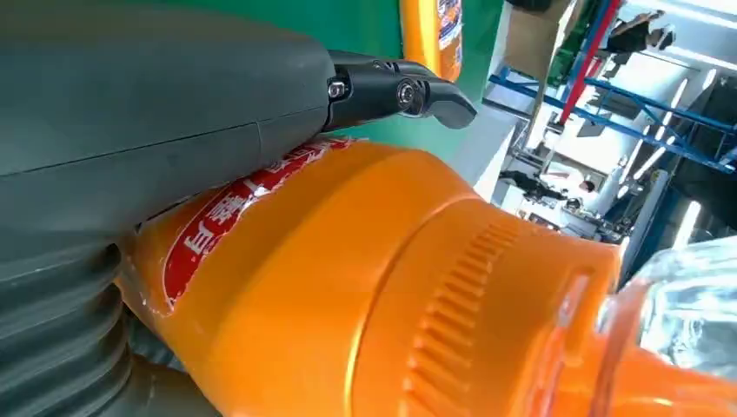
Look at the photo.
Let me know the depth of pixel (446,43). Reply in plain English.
Roughly 43.8 centimeters from the viewpoint.
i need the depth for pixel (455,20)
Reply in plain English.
Roughly 43.2 centimeters.
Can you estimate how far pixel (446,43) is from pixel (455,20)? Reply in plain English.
approx 2.7 centimeters
